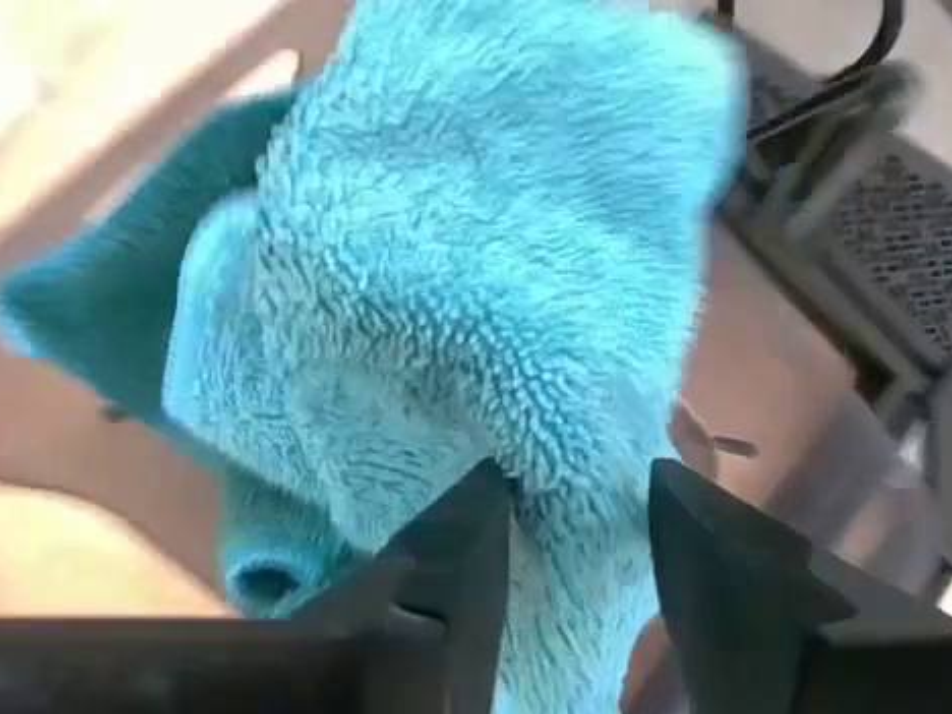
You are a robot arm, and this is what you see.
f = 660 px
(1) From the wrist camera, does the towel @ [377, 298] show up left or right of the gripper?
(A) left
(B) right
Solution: A
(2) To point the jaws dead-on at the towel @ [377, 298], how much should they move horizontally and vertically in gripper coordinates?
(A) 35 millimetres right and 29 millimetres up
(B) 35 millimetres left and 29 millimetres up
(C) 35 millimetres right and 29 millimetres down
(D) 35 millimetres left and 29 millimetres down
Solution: B
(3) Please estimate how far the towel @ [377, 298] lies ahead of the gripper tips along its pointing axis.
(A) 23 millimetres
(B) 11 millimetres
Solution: B
